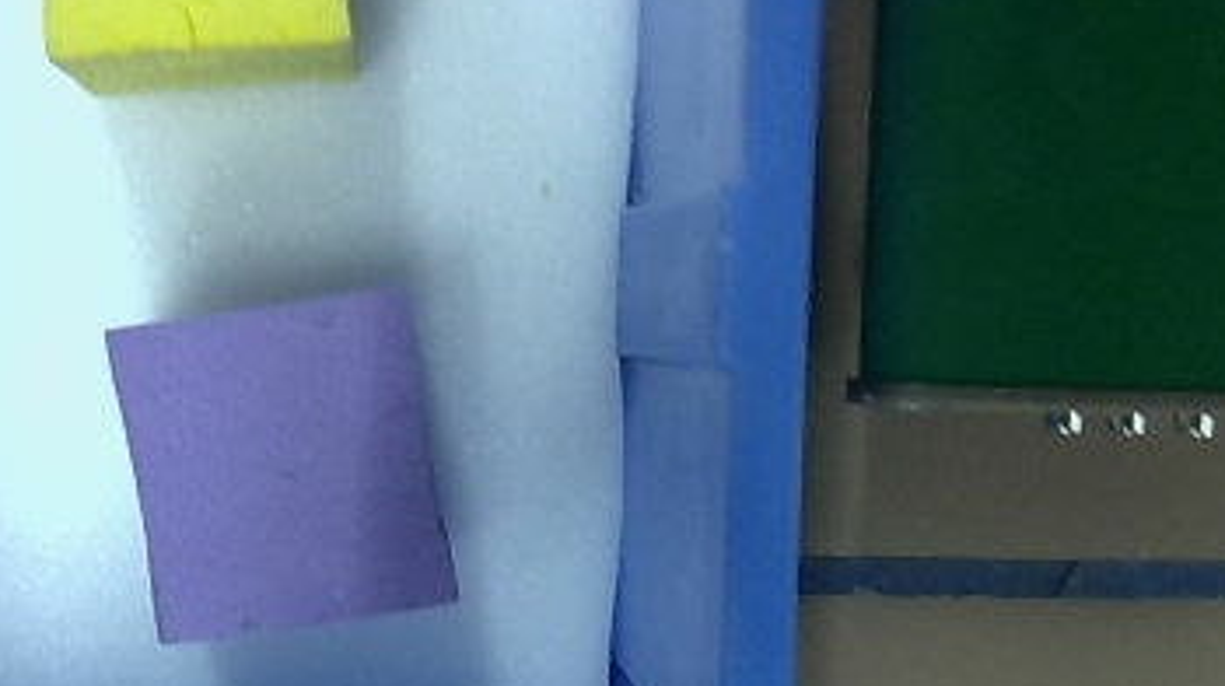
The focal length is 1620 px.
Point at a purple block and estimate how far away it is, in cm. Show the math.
Position in the image: (274, 418)
Endpoints: (257, 310), (308, 624)
Span in pixels = √((308 - 257)² + (624 - 310)²) = 318 px
Real span ≈ 6.2 cm
Depth = focal length · real span / span in pixels = 1620 · 6.2 / 318 = 31.6 cm
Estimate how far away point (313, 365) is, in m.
0.310
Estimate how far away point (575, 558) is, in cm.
37.1
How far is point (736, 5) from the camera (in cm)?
26.7
